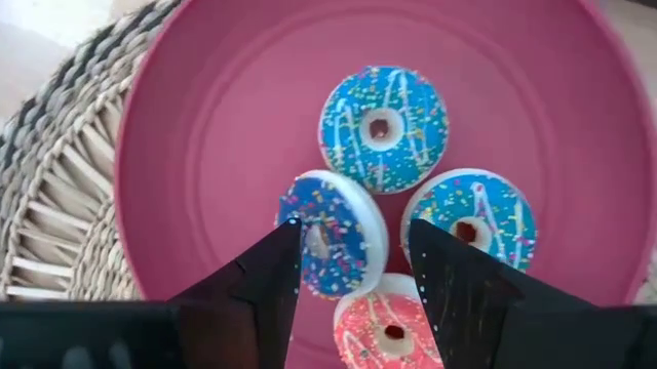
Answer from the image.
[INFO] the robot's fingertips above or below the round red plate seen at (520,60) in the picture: below
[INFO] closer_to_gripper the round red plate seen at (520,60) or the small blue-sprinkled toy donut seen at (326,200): the small blue-sprinkled toy donut
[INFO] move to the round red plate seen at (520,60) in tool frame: 6 cm right; 6 cm up; 3 cm forward
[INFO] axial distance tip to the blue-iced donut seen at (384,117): 3 cm
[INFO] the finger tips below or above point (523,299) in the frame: above
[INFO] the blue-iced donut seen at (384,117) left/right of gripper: right
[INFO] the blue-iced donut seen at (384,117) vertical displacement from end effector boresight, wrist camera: 4 cm up
